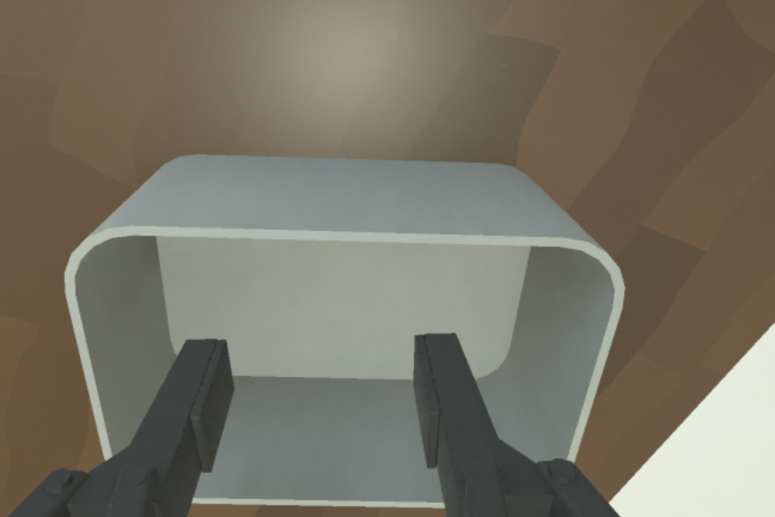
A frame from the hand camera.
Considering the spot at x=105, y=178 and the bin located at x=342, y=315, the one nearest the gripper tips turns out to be the bin located at x=342, y=315.
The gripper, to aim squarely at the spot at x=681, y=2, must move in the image up.
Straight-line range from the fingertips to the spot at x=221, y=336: 0.109 m.
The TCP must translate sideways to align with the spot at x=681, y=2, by 0.128 m right.
